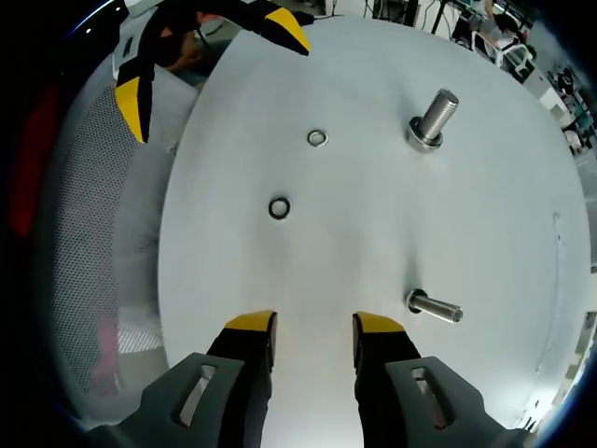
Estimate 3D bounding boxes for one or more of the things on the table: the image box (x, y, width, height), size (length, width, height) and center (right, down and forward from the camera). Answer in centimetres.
silver metal bolt: [406, 289, 58, 34]; [1.7, 1.2, 6.1]; [8.5, 5.4, 10.0] cm

